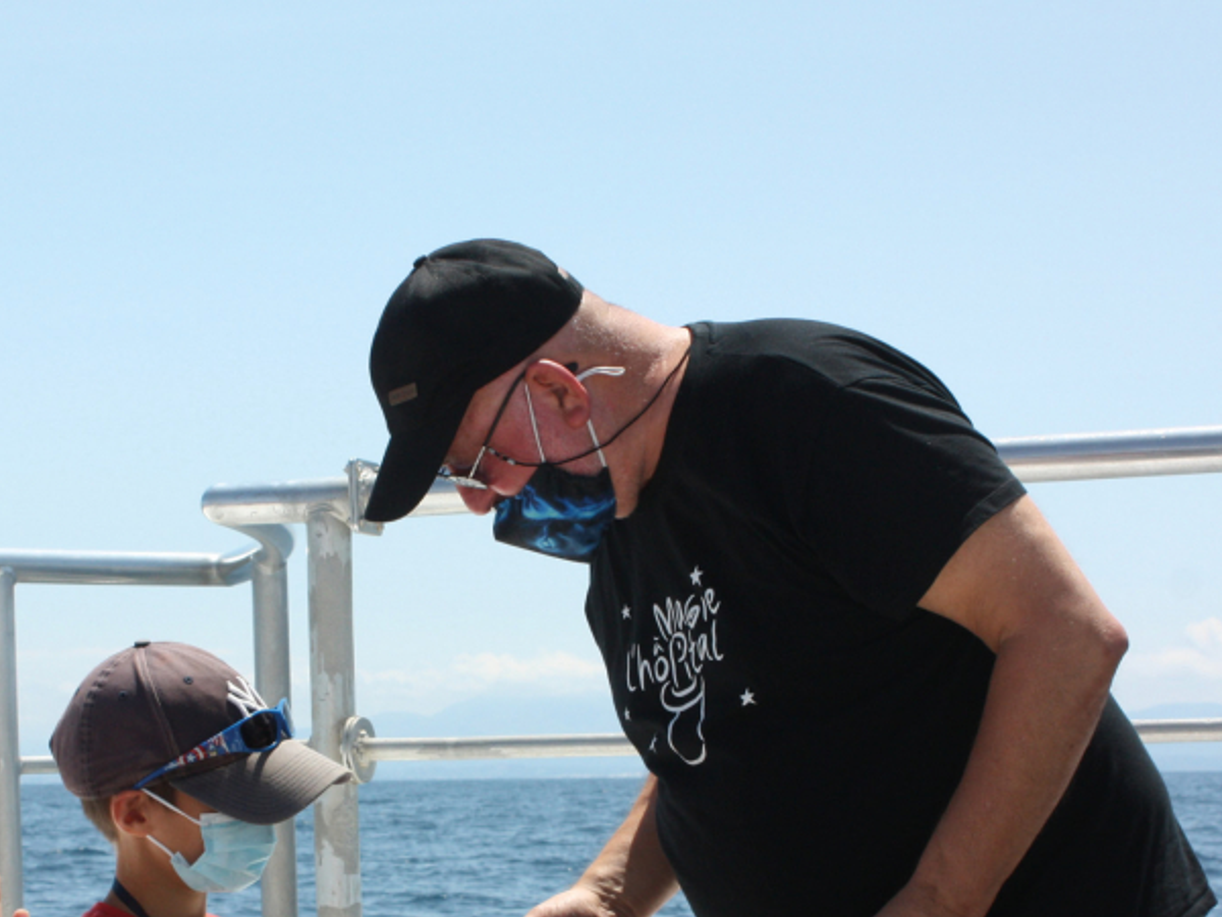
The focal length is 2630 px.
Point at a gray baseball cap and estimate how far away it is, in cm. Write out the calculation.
Position in the image: (174, 726)
Endpoints: (70, 702), (349, 779)
Size in the image = sqrt((349 - 70)**2 + (779 - 702)**2) = 289 px
True size ~ 25.1 cm
Distance = focal length * true size / size in the image = 2630 * 25.1 / 289 = 228.4 cm
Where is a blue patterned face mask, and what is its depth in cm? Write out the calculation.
Position in the image: (561, 500)
Endpoints: (546, 555), (593, 367)
Size in the image = sqrt((593 - 546)**2 + (555 - 367)**2) = 194 px
True size ~ 15.1 cm
Distance = focal length * true size / size in the image = 2630 * 15.1 / 194 = 204.7 cm
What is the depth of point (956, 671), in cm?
193.0
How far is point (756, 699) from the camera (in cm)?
197.8
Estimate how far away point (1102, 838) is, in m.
1.935
